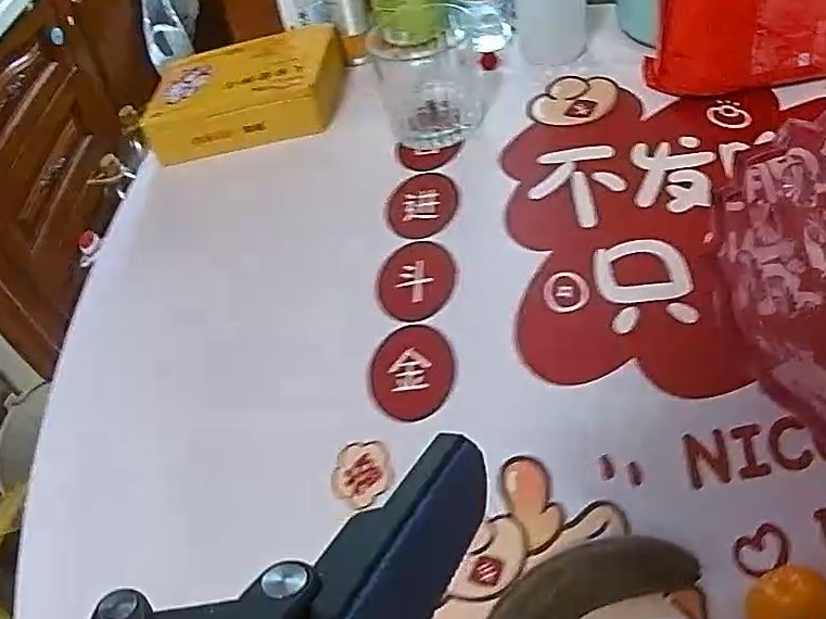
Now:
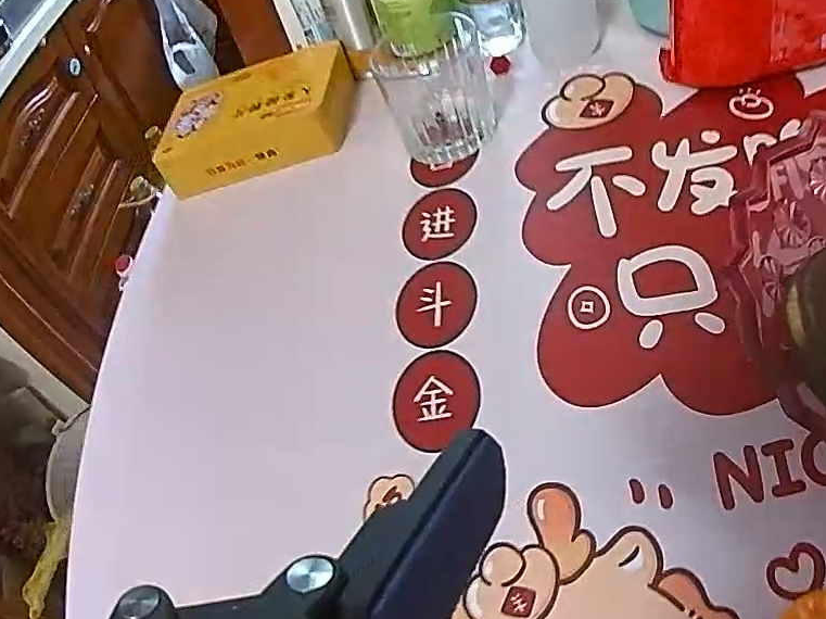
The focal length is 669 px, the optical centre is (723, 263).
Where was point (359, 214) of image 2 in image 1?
[343, 192]
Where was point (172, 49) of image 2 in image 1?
[152, 29]
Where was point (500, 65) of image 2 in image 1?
[489, 61]
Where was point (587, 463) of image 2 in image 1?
[560, 438]
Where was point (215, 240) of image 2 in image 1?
[196, 208]
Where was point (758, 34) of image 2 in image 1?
[740, 48]
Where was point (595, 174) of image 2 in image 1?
[577, 168]
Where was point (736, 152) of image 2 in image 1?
[713, 157]
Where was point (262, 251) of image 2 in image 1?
[243, 221]
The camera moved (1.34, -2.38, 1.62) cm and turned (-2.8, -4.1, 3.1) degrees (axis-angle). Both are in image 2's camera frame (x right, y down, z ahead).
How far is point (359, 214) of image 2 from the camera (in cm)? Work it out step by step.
Same point in image 1: (343, 192)
Lens distortion: too large to triangulate
Depth by eye ≈ 43.4 cm
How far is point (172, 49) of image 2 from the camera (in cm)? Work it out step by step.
Same point in image 1: (152, 29)
Lens distortion: too large to triangulate
Depth by eye ≈ 115.9 cm
